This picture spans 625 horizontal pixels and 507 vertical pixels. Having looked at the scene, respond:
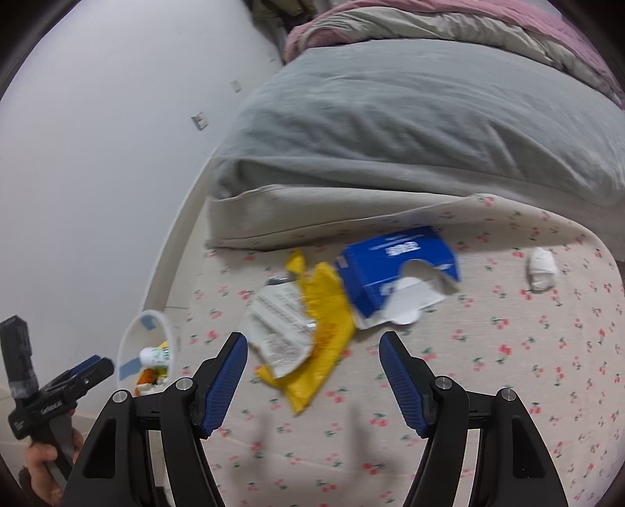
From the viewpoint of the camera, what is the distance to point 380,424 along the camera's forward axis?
16.7 centimetres

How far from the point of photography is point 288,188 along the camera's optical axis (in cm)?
20.9

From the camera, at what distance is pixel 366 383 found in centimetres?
18.7

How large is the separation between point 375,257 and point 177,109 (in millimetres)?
1118

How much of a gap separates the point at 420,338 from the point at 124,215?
34.26 inches

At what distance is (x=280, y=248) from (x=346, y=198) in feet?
0.352

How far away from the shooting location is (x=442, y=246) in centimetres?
19.8

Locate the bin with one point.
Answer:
(147, 343)

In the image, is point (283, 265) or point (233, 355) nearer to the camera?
point (233, 355)

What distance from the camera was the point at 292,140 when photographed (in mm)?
197

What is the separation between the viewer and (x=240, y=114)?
0.215 m

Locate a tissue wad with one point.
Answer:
[541,269]

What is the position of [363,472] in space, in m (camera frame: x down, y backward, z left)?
(0.168, -0.150, -0.042)

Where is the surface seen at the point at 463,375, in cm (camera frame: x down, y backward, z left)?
(8.5, -16.2, -12.6)

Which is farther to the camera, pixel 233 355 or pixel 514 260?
pixel 514 260

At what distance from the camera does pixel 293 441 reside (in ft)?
0.591

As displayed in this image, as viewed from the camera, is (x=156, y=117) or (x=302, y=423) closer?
(x=302, y=423)

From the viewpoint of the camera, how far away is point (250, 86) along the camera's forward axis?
1.276m

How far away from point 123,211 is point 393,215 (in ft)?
2.711
